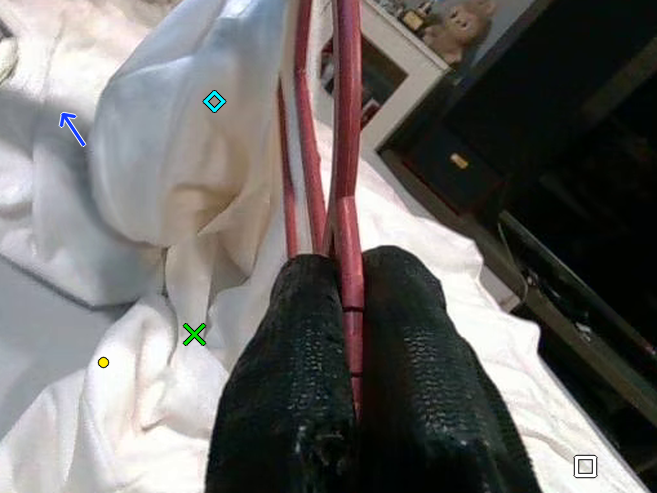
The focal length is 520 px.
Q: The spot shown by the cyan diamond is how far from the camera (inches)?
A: 8.4in.
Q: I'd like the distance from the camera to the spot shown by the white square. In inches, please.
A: 20.5in.
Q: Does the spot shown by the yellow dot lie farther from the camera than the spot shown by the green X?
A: No.
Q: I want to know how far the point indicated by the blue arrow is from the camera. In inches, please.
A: 13.0in.
